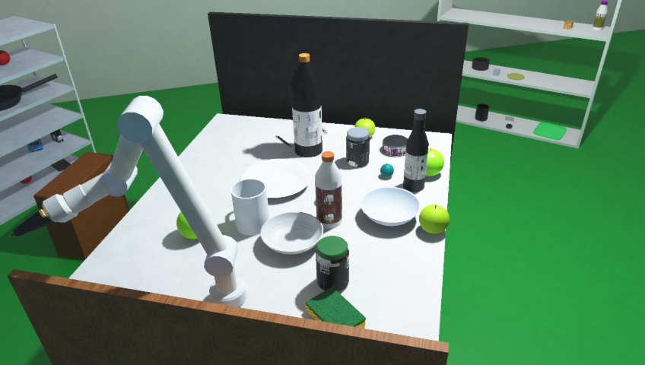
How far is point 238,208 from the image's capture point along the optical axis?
1241 mm

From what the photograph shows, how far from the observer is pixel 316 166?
1541 millimetres

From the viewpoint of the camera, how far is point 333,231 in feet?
4.21

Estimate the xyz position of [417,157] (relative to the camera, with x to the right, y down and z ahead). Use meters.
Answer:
(0.252, -0.065, 1.354)

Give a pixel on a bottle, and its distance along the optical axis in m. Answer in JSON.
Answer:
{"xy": [306, 109], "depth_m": 1.492}

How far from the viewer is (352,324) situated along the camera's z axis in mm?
1008

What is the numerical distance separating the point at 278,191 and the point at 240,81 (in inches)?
23.12

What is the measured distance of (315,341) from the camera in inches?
35.38

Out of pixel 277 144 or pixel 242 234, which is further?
pixel 277 144

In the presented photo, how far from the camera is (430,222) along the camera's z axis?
122.7cm

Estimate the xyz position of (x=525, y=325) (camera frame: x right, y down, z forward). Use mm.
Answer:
(741, 522, 1867)

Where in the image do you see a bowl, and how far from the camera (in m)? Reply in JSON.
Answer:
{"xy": [292, 232], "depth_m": 1.279}

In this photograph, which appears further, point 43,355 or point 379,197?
point 43,355

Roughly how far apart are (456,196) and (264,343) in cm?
179.4

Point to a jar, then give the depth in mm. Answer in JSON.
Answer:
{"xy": [357, 147], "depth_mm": 1482}

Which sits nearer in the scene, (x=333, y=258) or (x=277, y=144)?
(x=333, y=258)

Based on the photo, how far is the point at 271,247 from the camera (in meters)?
1.18

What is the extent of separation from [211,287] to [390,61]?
3.153ft

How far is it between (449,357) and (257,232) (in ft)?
2.98

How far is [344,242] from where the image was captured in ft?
3.56
